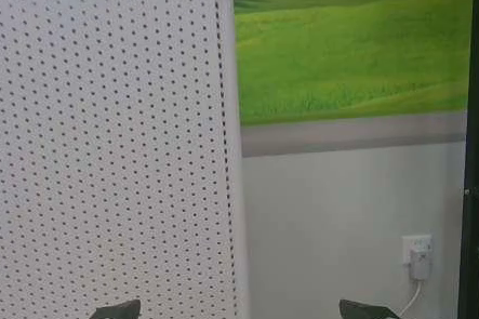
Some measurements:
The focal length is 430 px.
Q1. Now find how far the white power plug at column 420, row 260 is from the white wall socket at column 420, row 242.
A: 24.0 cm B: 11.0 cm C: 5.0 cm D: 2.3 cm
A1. C: 5.0 cm

